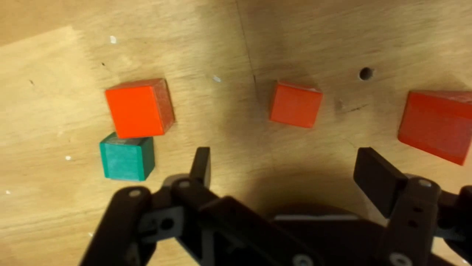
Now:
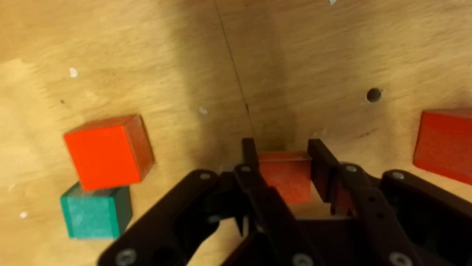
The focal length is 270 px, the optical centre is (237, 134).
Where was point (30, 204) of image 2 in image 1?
[74, 149]
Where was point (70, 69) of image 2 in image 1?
[111, 37]
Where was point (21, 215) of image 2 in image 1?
[66, 157]
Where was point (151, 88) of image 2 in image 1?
[175, 56]
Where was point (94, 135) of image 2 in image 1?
[128, 91]
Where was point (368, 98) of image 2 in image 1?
[361, 76]
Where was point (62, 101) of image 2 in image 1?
[103, 63]
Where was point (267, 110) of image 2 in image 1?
[271, 81]
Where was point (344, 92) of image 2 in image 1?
[340, 69]
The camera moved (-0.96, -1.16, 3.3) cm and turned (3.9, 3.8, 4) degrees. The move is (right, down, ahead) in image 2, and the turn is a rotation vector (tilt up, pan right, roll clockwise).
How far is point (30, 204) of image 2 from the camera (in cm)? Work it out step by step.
Match in image 1: (74, 149)
Lens distortion: small
With the camera's turn undone = (74, 149) rotated by (-3.9, -3.8, -4) degrees = (49, 181)
Shift in y = 181 - 204 = -23 px
Pixels from centre = 181 - 134 = 47 px
Depth = (focal length * move down - pixels from centre * move ahead) / shift = (270 * (-1.16) - 47 * 3.3) / (-23) = (-313.2 - 155.1) / (-23) = -468.3 / (-23) = 20.4 cm
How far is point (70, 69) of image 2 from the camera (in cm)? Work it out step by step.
Match in image 1: (111, 37)
Lens distortion: small
With the camera's turn undone = (111, 37) rotated by (-3.9, -3.8, -4) degrees = (85, 64)
Shift in x = 85 - 70 = 15 px
Pixels from centre = 85 - 237 = -152 px
Depth = (focal length * move right - pixels from centre * move ahead) / shift = (270 * (-0.96) - (-152) * 3.3) / 15 = (-259.2 - (-501.6)) / 15 = 242.4 / 15 = 16.2 cm
